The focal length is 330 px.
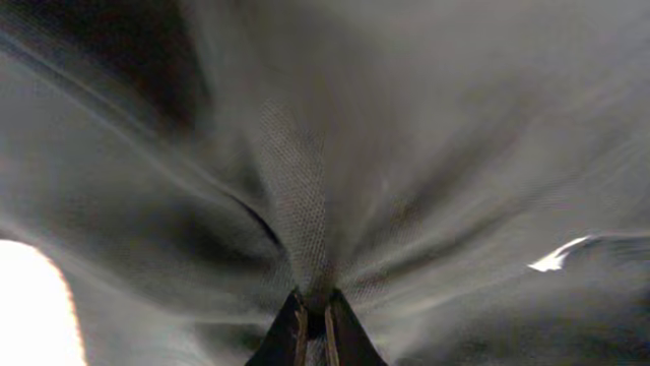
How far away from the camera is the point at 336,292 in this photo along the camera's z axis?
8.7 cm

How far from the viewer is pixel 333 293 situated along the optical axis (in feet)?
0.283

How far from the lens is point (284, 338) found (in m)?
0.064

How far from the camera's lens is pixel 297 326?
0.223 feet
